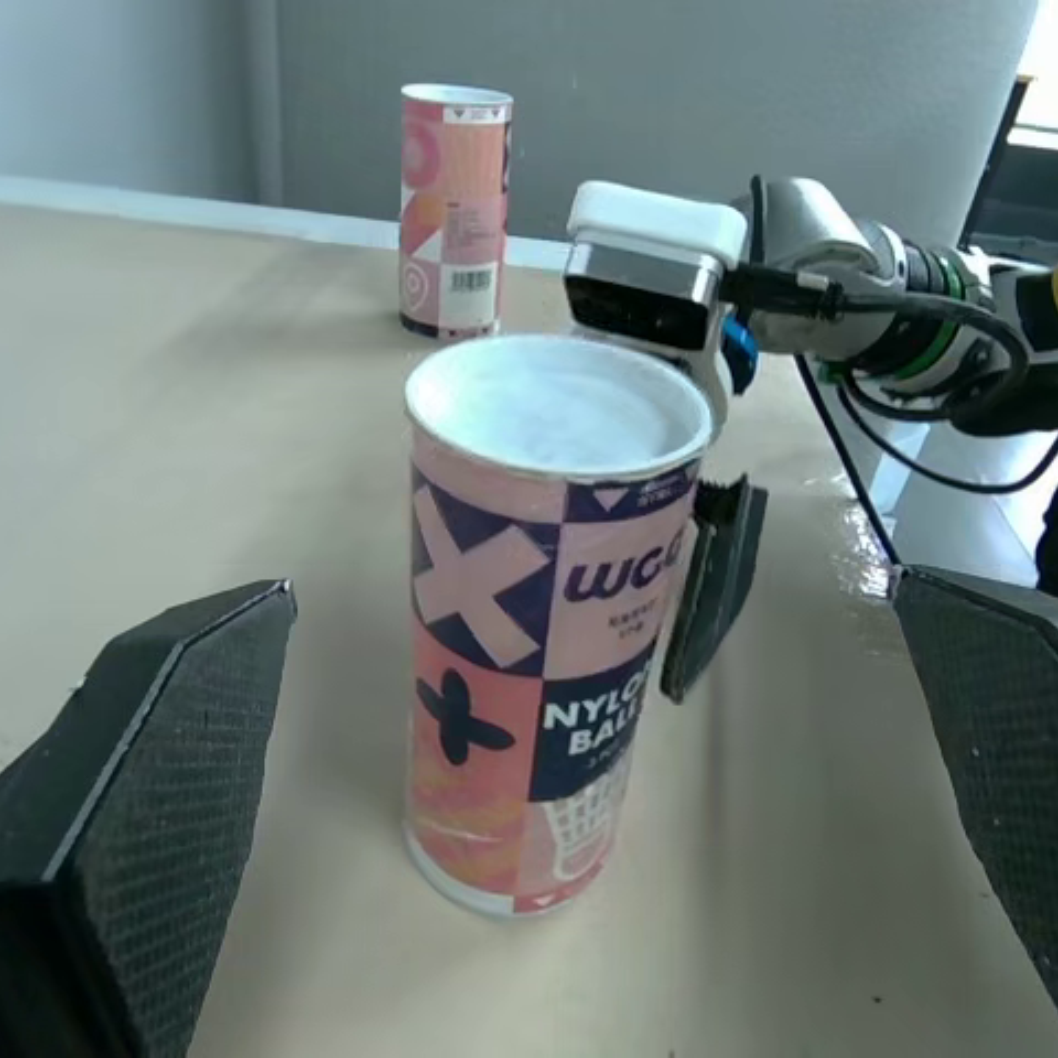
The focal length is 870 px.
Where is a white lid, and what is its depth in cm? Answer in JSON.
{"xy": [554, 406], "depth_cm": 19.1}
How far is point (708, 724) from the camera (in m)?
0.30
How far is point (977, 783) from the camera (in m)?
0.08
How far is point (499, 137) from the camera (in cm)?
51.3
